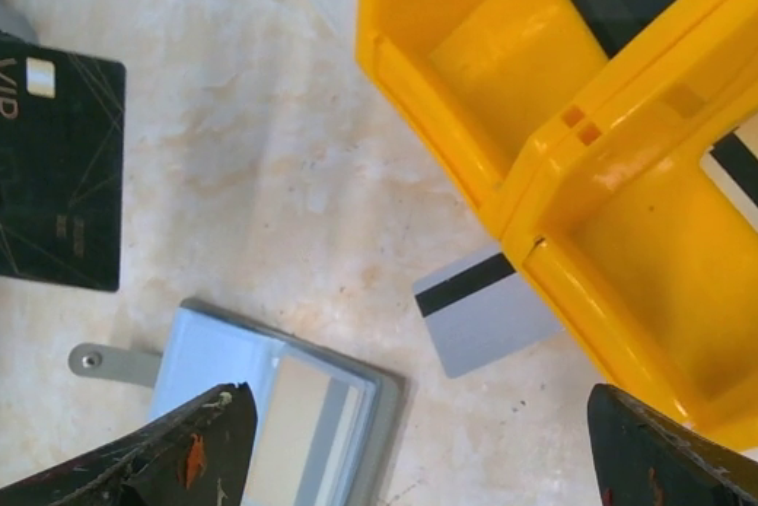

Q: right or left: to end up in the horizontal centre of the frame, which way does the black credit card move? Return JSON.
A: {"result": "right"}
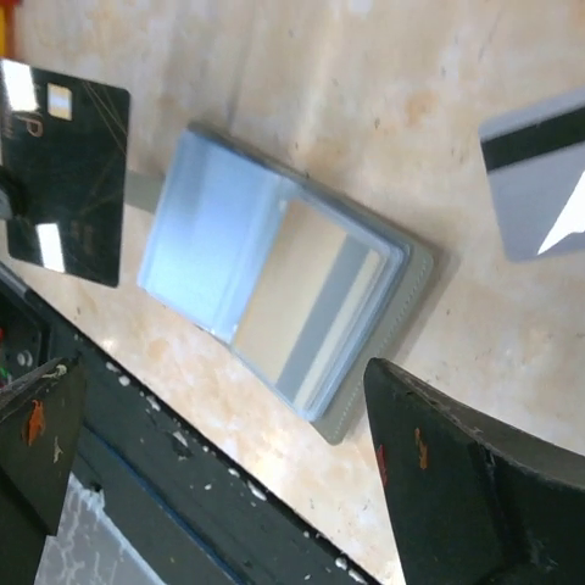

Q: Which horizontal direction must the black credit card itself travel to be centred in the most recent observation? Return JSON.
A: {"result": "right"}
